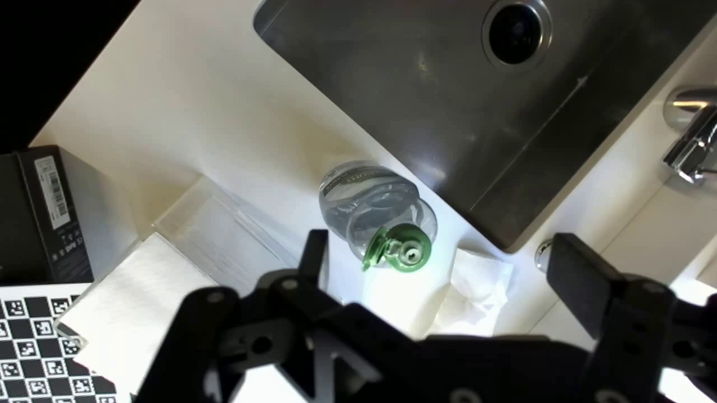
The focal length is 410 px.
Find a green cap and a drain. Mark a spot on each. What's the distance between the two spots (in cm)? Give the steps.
Green cap: at (399, 244), depth ≈ 24.4 cm
Drain: at (516, 27), depth ≈ 64.3 cm
Offset across the image ≈ 37.2 cm
Depth offset = 64.3 − 24.4 = 39.9 cm
Distance = √(offset across the image² + depth offset²) = √(37.2² + 39.9²) = 54.6 cm
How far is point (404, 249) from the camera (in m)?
0.243
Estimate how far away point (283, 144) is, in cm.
44.1
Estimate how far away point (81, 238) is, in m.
0.423
